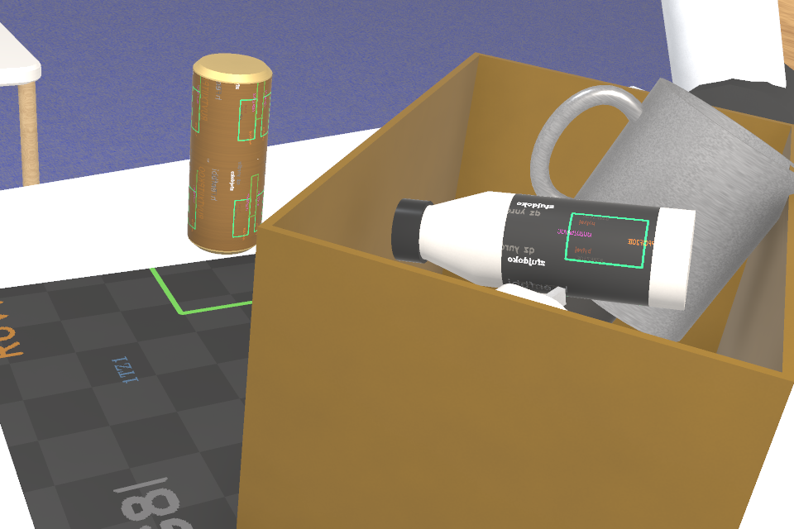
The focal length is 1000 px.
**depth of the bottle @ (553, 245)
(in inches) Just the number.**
17.3

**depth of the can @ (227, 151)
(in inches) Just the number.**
26.7

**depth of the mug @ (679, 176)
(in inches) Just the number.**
18.9

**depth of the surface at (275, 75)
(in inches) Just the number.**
127.7

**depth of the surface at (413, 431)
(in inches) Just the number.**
15.7

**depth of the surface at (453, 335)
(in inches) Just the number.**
14.7

